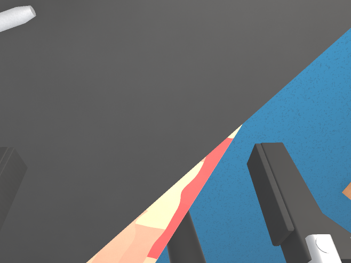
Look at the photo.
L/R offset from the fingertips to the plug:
Left: 0.07 m
